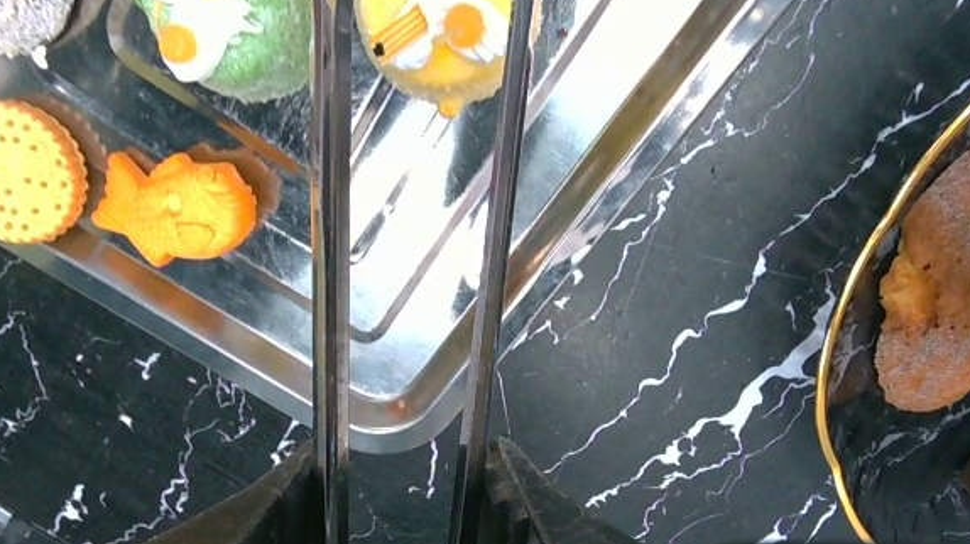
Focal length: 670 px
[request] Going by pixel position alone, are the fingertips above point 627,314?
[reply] no
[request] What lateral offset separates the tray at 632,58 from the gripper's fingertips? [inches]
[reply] 3 in to the right
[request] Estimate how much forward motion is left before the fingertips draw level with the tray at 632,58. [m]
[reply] ~0.12 m
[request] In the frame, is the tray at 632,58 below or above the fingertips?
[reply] above
